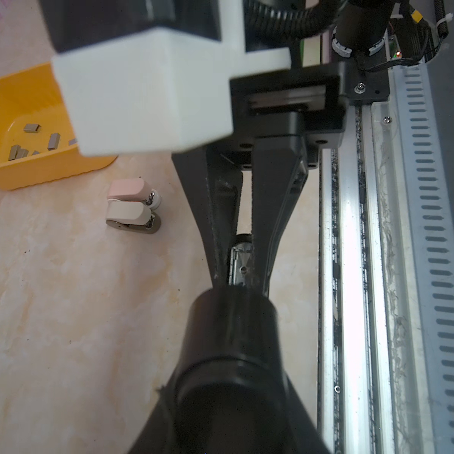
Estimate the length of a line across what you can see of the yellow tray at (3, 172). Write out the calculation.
Actual size ≈ 17.5 cm
Edges: (3, 76), (38, 183)
Size in pixels = sqrt((38 - 3)^2 + (183 - 76)^2) = 113 px
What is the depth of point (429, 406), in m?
0.220
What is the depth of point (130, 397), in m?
0.268
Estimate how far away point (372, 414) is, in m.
0.228
